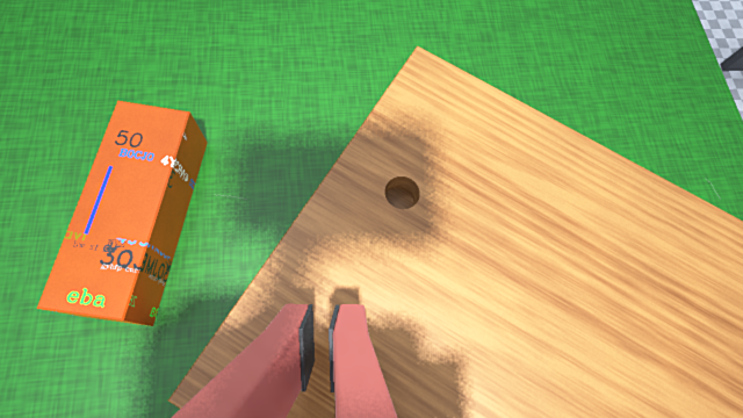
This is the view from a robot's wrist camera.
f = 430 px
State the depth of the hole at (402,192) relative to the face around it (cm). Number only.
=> 1.4
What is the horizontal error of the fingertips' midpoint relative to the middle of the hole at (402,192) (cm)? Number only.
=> 6.7
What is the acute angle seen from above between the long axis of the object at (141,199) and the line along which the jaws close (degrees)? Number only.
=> 83
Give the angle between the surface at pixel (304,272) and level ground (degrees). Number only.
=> 0
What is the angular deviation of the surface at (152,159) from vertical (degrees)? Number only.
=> 90
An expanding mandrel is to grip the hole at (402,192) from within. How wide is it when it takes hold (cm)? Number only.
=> 1.5
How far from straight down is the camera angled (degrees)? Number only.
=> 20
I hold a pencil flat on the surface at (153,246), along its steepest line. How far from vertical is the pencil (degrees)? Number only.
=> 1
